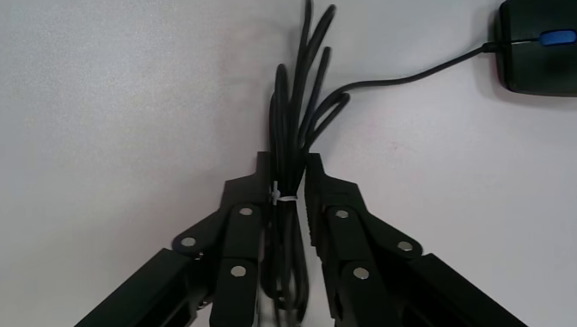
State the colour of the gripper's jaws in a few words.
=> Black with silver screws
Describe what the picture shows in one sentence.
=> A black gripper is positioned around a tied bundle of black cable that leads to a black mouse on a pale surface.
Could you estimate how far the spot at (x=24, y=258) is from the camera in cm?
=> 15.9 centimetres
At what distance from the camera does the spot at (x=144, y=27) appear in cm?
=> 16.7 centimetres
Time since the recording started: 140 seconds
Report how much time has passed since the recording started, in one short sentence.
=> 140 seconds have passed since the recording started.
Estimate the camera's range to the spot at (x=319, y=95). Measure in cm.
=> 18.1 centimetres
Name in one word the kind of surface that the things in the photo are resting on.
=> Tabletop
